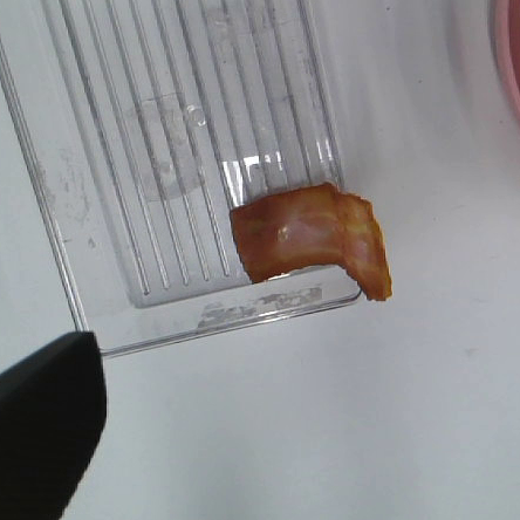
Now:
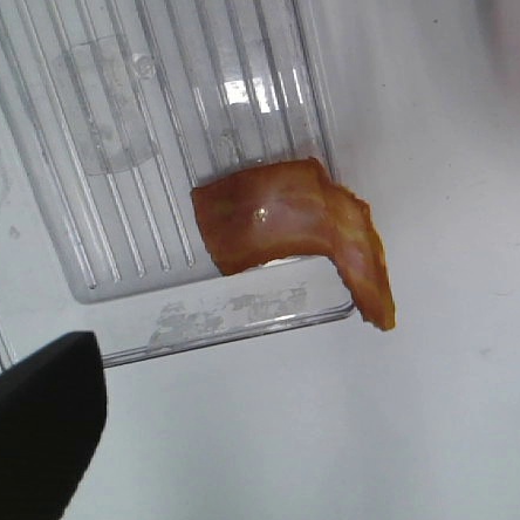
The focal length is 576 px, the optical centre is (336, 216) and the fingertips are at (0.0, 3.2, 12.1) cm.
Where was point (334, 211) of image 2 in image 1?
[344, 216]
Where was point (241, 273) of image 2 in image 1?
[268, 280]
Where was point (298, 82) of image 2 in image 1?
[315, 127]
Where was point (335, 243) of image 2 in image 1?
[344, 245]
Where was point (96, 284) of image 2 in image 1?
[149, 291]
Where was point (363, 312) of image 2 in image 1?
[367, 292]
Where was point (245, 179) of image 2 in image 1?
[272, 202]
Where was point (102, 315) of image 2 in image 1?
[153, 316]
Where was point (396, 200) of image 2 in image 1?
[393, 220]
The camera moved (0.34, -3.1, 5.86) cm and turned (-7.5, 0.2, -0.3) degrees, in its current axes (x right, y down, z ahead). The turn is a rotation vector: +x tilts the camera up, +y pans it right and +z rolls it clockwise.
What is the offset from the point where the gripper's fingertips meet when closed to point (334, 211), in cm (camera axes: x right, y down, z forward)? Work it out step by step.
Match in image 1: (344, 216)
Lens distortion: small
Corrected for the turn = (344, 216) rotated by (7.5, -0.2, 0.3) degrees = (342, 140)
Parallax in y = 140 - 211 = -71 px
Pixels from centre = 140 - 216 = -76 px
Depth = (focal length * move down - pixels from centre * move ahead) / parallax = (576 * (-3.1) - (-76) * 5.86) / (-71) = (-1785.6 - (-445.36)) / (-71) = -1340.24 / (-71) = 18.9 cm
Right of the camera = (x - centre x) * depth / focal length = (334 - 336) * 18.9 / 576 = -0.1 cm
Down from the camera = (y - centre y) * depth / focal length = (211 - 216) * 18.9 / 576 = -0.2 cm
From the fingertips = (right, down, depth) - fingertips = (-0.1, -0.2, 18.9) - (0.0, 3.2, 12.1) = (-0.1, -3.4, 6.8) cm
Is that point where the fingertips would close? no
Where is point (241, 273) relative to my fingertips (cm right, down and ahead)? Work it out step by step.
Match in image 1: (268, 280)
Lens distortion: small
Corrected for the turn = (268, 280) rotated by (7.5, -0.2, 0.3) degrees = (266, 204)
Parallax in y = 204 - 273 = -69 px
Pixels from centre = 204 - 216 = -12 px
Depth = (focal length * move down - pixels from centre * move ahead) / parallax = (576 * (-3.1) - (-12) * 5.86) / (-69) = (-1785.6 - (-70.32)) / (-69) = -1715.28 / (-69) = 24.9 cm
Right of the camera = (x - centre x) * depth / focal length = (241 - 336) * 24.9 / 576 = -4.1 cm
Down from the camera = (y - centre y) * depth / focal length = (273 - 216) * 24.9 / 576 = 2.5 cm
From the fingertips = (right, down, depth) - fingertips = (-4.1, 2.5, 24.9) - (0.0, 3.2, 12.1) = (-4.1, -0.7, 12.8) cm
Is that point where the fingertips would close? no
